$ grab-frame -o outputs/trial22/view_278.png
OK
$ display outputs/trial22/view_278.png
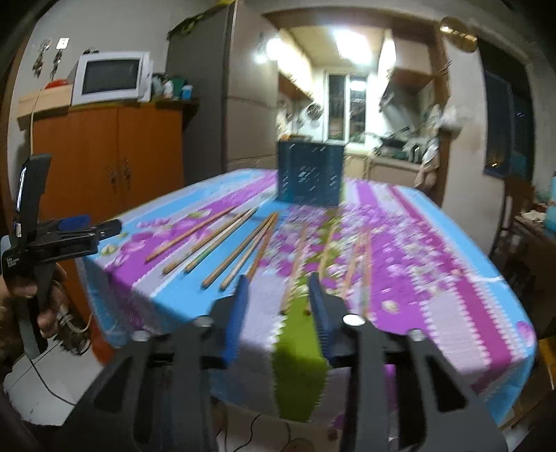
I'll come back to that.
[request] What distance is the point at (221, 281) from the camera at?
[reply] about 21.8 cm
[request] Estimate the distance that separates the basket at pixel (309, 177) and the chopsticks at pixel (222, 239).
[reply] about 22.6 cm
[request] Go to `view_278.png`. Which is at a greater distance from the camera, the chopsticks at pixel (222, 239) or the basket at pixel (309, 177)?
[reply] the basket
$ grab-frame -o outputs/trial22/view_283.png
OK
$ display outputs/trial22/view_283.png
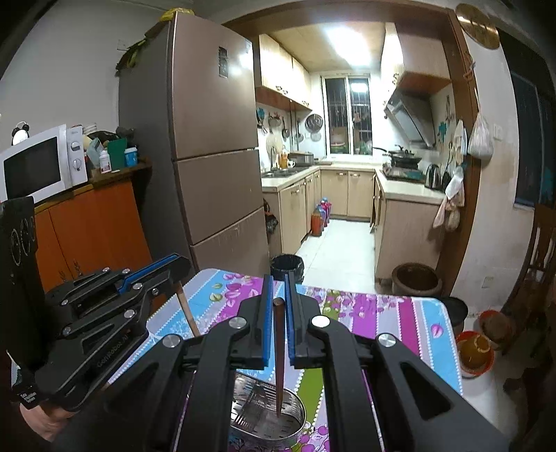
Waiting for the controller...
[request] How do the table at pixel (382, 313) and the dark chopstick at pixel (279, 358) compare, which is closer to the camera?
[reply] the dark chopstick
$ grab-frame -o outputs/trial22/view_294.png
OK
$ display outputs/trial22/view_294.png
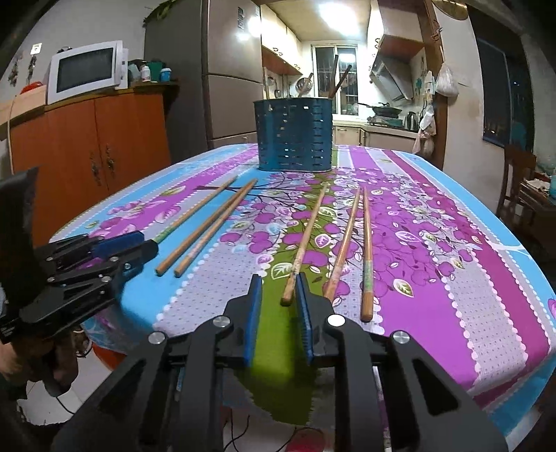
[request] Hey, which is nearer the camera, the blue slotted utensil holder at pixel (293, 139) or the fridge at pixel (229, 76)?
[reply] the blue slotted utensil holder
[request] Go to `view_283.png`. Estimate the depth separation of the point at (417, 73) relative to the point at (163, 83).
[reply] about 30.6 cm
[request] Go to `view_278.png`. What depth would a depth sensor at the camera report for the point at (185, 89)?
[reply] about 87.1 cm
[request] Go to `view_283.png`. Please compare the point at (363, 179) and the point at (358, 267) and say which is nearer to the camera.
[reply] the point at (358, 267)
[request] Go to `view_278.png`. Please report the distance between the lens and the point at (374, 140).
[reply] about 307.4 cm
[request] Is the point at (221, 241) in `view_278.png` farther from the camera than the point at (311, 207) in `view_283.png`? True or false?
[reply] false
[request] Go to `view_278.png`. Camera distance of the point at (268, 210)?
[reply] about 42.7 cm
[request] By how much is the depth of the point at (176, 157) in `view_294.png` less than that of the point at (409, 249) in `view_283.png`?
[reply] 29.6 cm
